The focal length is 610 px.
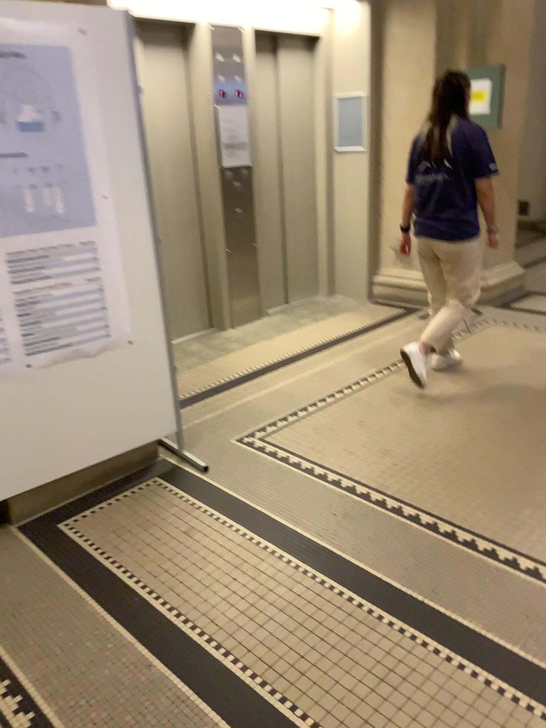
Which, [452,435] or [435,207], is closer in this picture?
[452,435]

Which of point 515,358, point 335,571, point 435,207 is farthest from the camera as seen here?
point 515,358

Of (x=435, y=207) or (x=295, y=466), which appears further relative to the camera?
(x=435, y=207)

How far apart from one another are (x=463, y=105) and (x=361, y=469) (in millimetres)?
2009

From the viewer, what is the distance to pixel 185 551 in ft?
7.52

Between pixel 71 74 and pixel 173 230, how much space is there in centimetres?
235

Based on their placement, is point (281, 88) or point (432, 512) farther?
point (281, 88)

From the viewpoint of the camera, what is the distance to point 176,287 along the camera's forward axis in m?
4.73

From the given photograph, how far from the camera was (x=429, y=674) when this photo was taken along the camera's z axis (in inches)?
67.9

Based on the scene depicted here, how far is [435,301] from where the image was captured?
3734 mm

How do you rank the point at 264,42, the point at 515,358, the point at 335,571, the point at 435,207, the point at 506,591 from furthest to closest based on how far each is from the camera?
the point at 264,42 → the point at 515,358 → the point at 435,207 → the point at 335,571 → the point at 506,591

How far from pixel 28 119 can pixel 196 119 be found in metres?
2.40

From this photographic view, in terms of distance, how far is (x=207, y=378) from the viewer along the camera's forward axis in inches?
157

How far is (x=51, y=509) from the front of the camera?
259cm

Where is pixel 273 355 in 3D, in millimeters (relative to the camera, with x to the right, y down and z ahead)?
(9, -4, 4344)

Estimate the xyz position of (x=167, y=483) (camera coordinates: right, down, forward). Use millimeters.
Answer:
(-474, 581, 2766)

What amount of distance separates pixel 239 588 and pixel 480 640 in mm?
789

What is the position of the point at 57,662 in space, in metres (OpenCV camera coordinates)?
(-0.65, 0.92, 1.83)

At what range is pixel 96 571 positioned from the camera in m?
2.21

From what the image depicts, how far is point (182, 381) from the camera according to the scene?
3.94 meters

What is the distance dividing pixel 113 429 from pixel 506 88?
3.54 meters

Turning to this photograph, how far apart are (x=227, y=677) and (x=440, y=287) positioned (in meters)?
2.59

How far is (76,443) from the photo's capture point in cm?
261
